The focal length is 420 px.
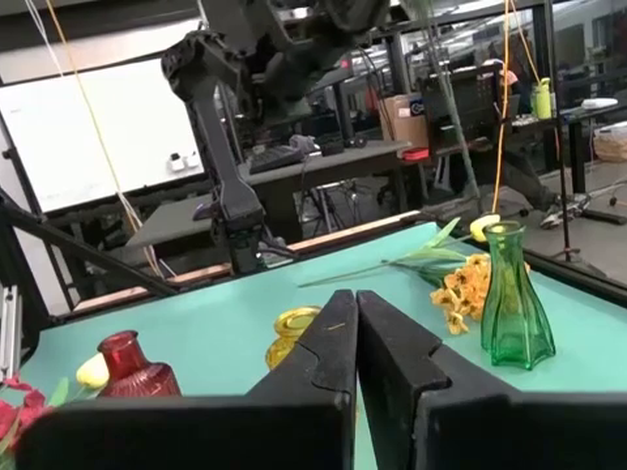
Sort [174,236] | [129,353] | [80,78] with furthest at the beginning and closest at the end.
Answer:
1. [80,78]
2. [174,236]
3. [129,353]

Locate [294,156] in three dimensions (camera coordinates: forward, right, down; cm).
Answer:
(114.7, -5.0, -21.2)

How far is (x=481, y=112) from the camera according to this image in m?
2.27

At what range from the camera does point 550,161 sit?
344.3 centimetres

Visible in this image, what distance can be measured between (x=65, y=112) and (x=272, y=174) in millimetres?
2819

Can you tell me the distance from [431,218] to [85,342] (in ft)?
2.07

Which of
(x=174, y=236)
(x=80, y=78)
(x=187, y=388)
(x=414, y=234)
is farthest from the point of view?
(x=80, y=78)

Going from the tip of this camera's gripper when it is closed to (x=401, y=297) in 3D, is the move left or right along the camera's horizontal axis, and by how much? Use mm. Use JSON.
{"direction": "right", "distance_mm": 104}

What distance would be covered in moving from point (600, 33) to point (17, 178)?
16.110 feet

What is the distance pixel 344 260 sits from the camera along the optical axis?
2.423 ft

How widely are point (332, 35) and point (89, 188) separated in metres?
3.41

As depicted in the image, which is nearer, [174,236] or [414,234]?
[414,234]

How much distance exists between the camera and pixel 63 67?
323.5cm

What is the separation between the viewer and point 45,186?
327.5 cm

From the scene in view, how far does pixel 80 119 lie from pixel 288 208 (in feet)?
9.23

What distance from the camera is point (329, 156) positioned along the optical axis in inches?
47.16

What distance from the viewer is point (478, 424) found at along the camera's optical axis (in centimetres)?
4.2

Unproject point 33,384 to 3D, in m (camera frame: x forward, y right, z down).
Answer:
(0.558, -0.366, 0.196)

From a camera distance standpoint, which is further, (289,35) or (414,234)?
(414,234)

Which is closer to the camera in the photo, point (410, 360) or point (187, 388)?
point (410, 360)

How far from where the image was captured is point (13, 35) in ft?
10.30

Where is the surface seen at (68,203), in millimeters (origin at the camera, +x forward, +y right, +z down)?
(3337, -1910, -249)

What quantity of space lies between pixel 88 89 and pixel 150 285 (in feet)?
9.88

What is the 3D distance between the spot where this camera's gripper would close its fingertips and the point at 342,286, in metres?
0.53

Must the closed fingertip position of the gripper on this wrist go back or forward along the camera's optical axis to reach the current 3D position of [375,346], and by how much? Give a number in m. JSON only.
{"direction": "back", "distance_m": 0.028}

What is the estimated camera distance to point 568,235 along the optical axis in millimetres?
2677

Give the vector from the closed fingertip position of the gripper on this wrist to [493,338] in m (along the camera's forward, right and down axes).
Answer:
(0.284, 0.155, 0.078)
